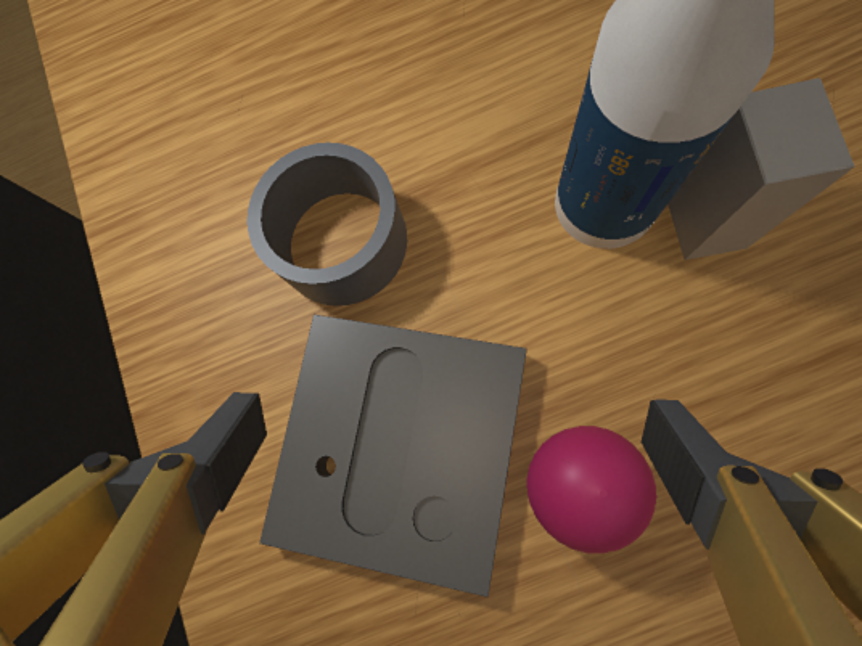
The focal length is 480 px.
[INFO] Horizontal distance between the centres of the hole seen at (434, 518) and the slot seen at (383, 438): 6 cm
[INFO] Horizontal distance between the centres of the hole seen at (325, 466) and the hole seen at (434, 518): 7 cm
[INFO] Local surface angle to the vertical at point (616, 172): 0 deg
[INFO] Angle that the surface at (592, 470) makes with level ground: 21 deg
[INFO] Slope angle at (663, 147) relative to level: 90 deg
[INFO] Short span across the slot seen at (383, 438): 3 cm
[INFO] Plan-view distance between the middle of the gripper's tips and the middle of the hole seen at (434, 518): 5 cm
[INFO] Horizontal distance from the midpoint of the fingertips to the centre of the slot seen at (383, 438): 5 cm
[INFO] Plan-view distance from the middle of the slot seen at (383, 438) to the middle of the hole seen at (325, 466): 4 cm
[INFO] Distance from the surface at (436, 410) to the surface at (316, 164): 18 cm
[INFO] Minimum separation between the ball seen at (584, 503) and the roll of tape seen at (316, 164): 15 cm
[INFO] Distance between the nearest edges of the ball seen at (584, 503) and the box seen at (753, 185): 13 cm
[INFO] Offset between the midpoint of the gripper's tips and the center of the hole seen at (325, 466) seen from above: 9 cm
